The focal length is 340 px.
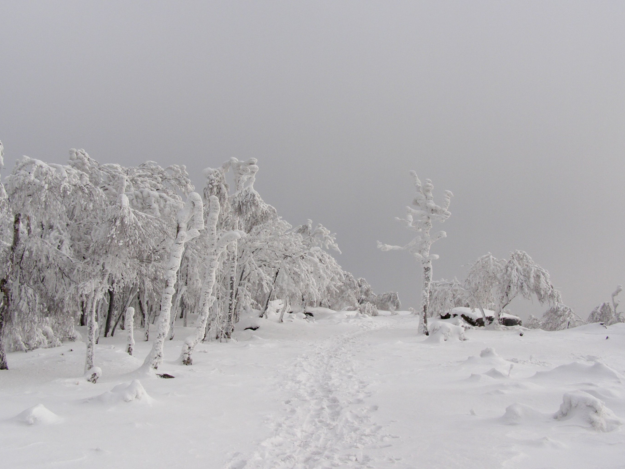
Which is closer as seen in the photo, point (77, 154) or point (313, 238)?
point (77, 154)

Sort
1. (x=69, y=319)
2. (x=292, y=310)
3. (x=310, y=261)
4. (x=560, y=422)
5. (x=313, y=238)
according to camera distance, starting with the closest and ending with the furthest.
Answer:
(x=560, y=422) < (x=69, y=319) < (x=310, y=261) < (x=313, y=238) < (x=292, y=310)

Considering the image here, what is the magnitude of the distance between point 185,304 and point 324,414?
56.5ft

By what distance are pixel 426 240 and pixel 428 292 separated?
3.10m

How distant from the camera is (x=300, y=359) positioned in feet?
40.1

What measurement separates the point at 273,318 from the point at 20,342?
16.0 m

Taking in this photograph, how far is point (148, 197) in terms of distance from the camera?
51.9ft

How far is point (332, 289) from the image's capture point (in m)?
25.5

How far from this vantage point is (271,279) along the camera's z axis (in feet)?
66.6

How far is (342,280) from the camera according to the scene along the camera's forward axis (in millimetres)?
28324

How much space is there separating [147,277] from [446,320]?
2029 cm

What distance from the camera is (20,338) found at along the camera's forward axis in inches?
472

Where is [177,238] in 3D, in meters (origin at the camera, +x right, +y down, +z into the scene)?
(-4.15, 0.12, 10.49)

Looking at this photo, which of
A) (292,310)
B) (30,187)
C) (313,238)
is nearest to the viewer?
(30,187)

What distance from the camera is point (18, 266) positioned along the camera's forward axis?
10.7 metres

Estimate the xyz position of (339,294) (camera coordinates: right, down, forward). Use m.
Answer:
(3.70, 8.12, 45.68)

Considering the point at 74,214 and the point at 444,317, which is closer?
the point at 74,214

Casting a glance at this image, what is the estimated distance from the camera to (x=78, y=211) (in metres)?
11.6

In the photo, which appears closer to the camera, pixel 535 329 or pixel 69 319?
pixel 69 319

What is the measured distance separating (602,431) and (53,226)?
16.9 metres

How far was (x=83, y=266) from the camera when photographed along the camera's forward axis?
11.1m

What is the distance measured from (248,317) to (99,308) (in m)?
9.39

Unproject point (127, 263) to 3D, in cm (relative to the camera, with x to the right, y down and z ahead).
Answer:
(-580, 91, 1072)
